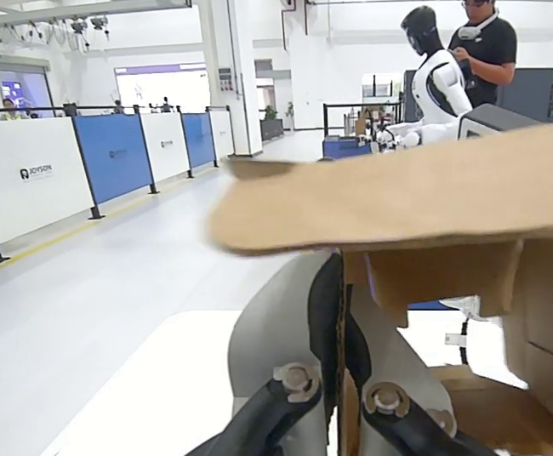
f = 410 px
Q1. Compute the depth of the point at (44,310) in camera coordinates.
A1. 240 cm

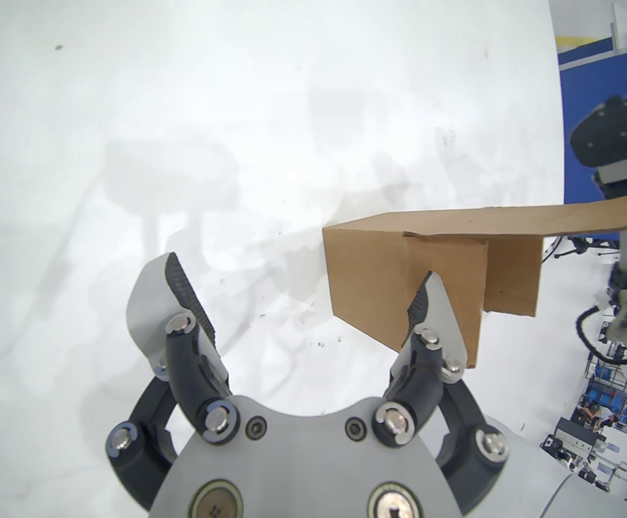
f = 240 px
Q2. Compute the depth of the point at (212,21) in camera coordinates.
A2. 13 cm

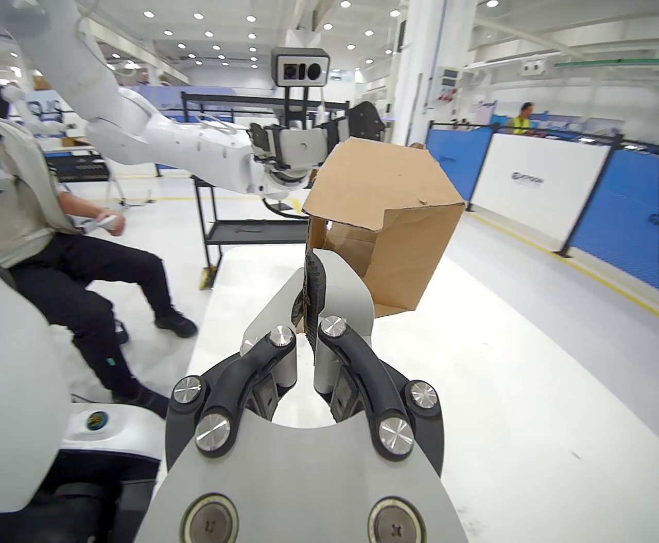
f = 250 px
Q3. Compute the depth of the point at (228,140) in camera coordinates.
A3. 40 cm

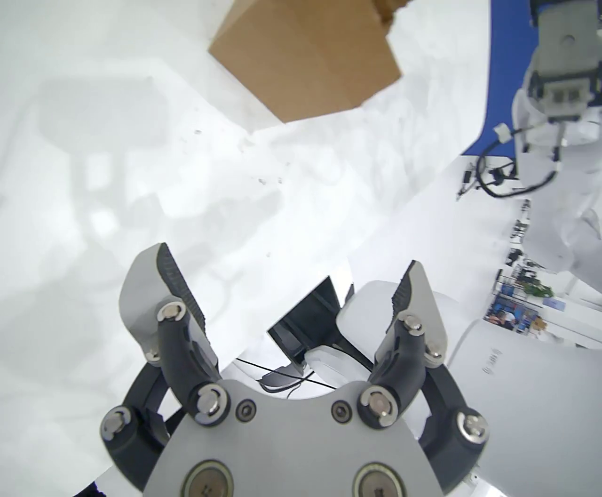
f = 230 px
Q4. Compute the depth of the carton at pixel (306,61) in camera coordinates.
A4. 13 cm

